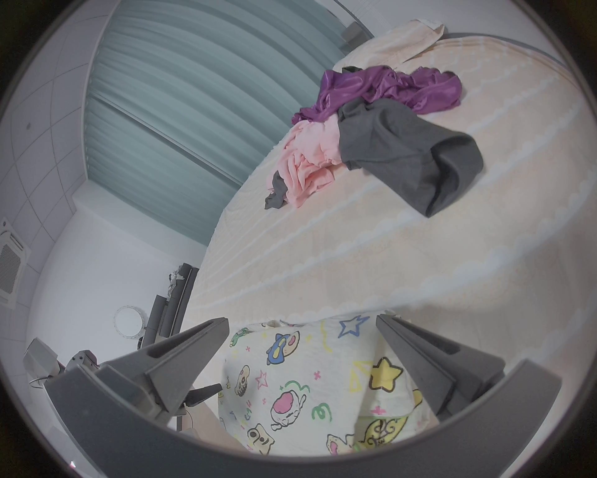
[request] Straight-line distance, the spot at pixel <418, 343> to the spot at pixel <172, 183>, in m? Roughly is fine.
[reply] 2.4 meters
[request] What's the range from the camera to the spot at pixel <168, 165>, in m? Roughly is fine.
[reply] 1.4 meters
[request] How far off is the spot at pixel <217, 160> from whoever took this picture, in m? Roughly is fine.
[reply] 1.5 meters
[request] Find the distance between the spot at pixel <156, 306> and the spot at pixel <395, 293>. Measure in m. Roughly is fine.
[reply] 2.8 meters
